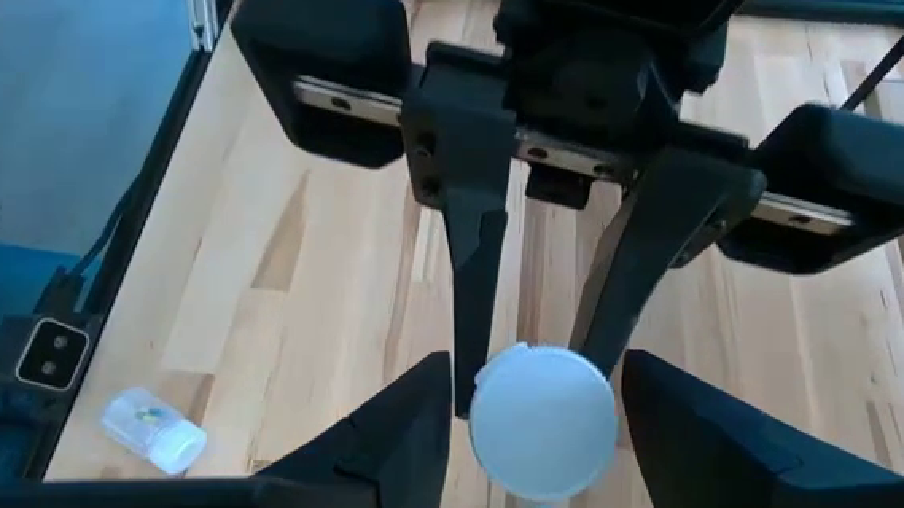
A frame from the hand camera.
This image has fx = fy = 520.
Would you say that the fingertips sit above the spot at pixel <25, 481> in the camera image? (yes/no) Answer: yes
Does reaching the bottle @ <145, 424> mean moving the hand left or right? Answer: left
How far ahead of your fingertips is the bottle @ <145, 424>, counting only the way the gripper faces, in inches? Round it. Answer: 8 in
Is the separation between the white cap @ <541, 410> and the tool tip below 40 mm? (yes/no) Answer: yes
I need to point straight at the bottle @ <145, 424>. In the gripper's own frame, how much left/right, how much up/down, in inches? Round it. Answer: left 10 in and down 6 in
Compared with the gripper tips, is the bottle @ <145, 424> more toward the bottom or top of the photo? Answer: bottom
